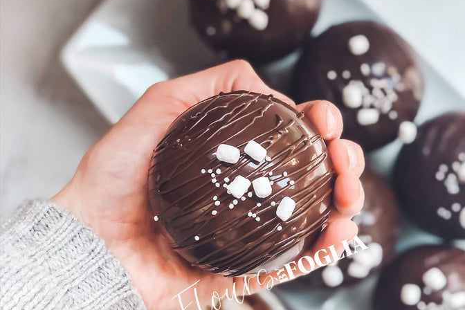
What is the direct line distance between the point at (6, 74) and the chocolate sphere near (241, 184)? Answer in a sentence.

Between the point at (6, 74) and the chocolate sphere near (241, 184), the distance is 20.0 centimetres.

What is the direct line distance between the point at (47, 119) and the point at (230, 215)? Answer in a sentence.

Between the point at (47, 119) and the point at (230, 215), the distance is 17.9 centimetres.

How much deeper does the point at (265, 55) sit in the image than the chocolate sphere near (241, 184)? Answer in a sentence.

The depth of the point at (265, 55) minus the depth of the chocolate sphere near (241, 184) comes out to 11.1 centimetres.

Give me the depth of the point at (230, 215). Answer in a sentence.

The z-distance from the camera to the point at (230, 215) is 35.5 centimetres.

Depth of the point at (47, 119) from the viewer? Answer in a sentence.

The point at (47, 119) sits 49.8 centimetres from the camera.

The point at (6, 74): less than 30 centimetres from camera?

No.

